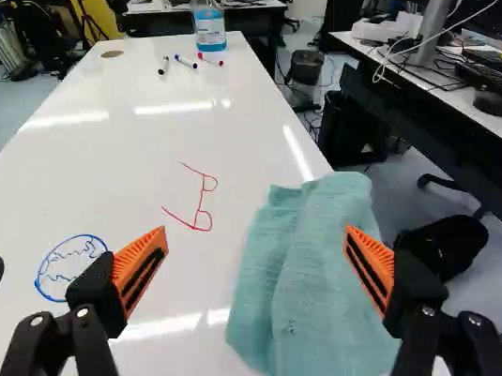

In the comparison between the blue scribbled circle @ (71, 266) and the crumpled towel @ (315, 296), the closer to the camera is the crumpled towel.
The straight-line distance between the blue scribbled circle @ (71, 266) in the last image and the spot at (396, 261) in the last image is 33.4cm.
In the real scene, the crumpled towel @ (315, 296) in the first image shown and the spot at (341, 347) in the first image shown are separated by 4.0cm, point to point.
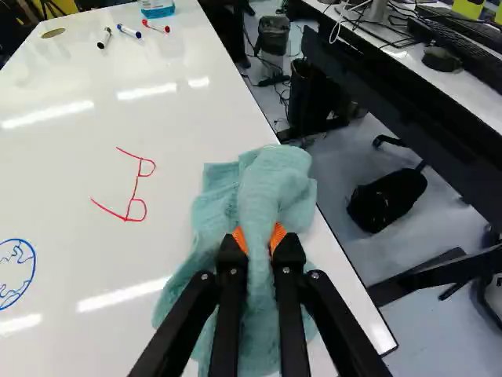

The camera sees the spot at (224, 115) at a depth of 34.2cm.
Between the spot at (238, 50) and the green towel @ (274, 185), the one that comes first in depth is the green towel @ (274, 185).
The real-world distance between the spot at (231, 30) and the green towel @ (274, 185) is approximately 233.1cm.
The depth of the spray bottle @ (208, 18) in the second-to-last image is 73.0cm.
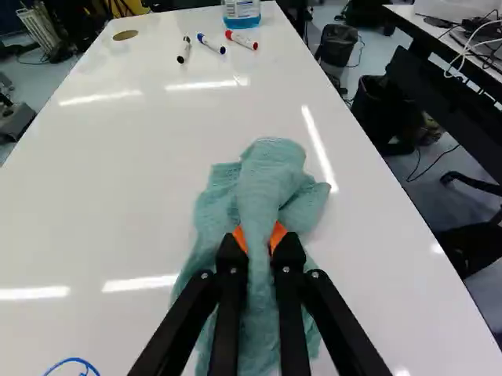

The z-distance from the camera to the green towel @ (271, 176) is 19.2cm.
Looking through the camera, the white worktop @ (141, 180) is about 26.3cm away.
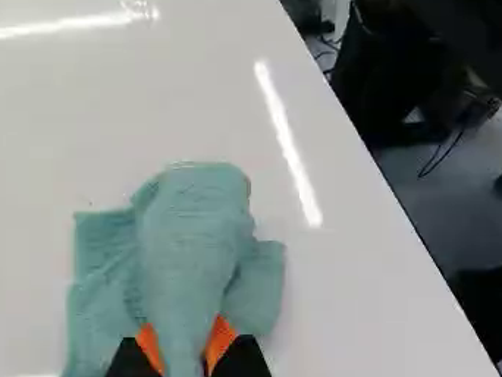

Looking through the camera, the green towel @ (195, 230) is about 18.8cm away.
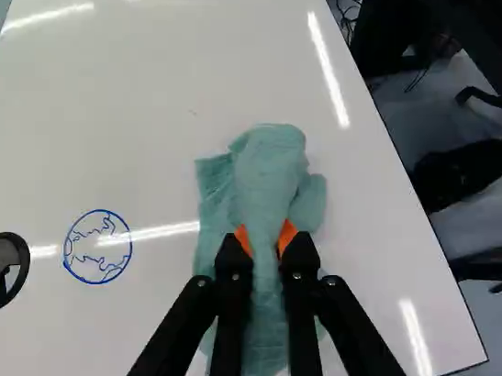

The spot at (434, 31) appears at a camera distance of 115.1cm.
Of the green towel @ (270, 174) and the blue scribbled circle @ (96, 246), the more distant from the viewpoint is the blue scribbled circle.
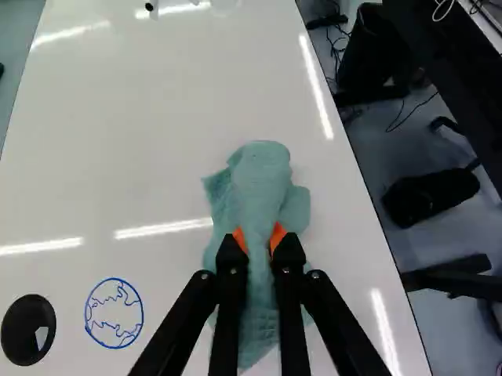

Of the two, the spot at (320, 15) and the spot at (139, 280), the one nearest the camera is the spot at (139, 280).
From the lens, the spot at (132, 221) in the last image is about 27.4cm away.
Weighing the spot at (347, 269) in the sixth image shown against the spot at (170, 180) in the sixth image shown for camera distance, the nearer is the spot at (347, 269) in the sixth image shown.
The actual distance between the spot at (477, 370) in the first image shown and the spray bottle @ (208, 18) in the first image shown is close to 93.4cm.
